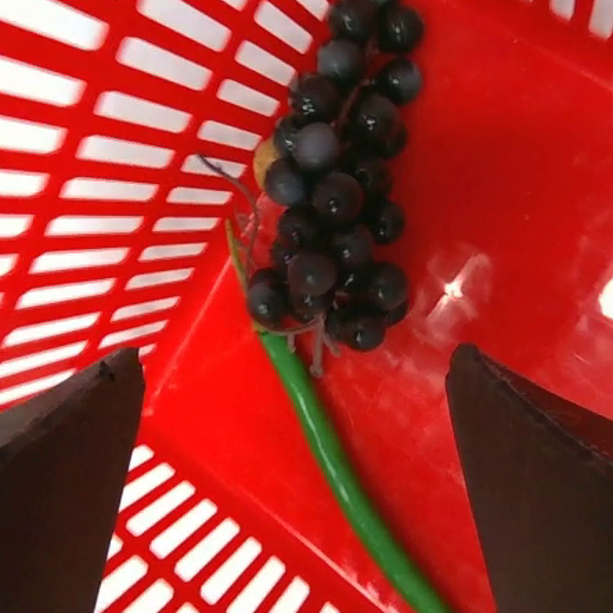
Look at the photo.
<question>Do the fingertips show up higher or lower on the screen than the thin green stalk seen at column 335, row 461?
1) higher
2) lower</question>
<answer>1</answer>
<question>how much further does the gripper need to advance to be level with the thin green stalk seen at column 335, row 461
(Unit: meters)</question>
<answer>0.023 m</answer>
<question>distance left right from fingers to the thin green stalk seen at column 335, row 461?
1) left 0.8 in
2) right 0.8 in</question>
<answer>2</answer>
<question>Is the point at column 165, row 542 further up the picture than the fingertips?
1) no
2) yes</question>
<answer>1</answer>
